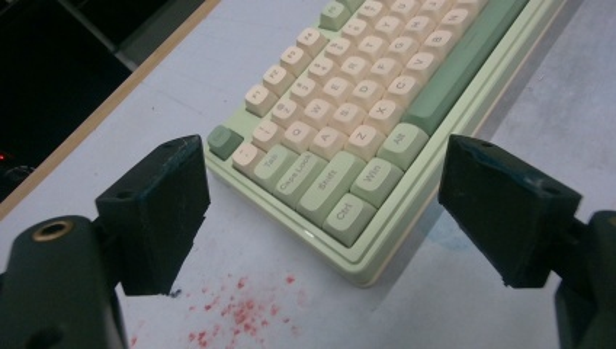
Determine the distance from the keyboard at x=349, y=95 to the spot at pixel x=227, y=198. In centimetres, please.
11.1 centimetres

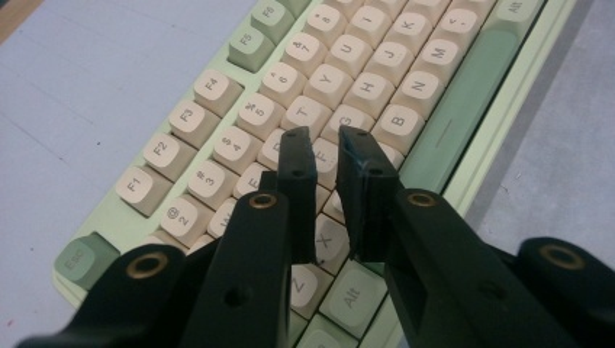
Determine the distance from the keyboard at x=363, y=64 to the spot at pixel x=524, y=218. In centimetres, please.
9.7 centimetres

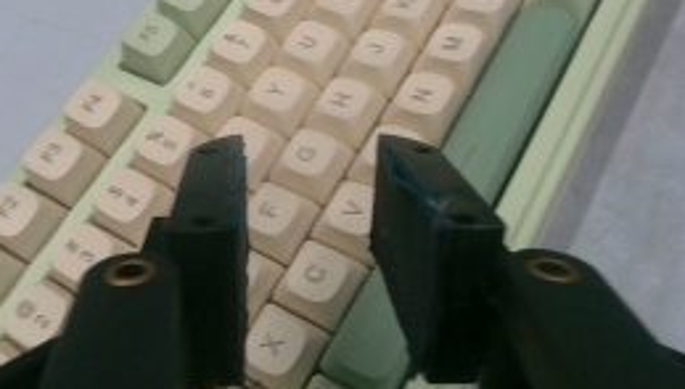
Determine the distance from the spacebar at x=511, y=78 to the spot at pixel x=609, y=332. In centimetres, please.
10.0 centimetres

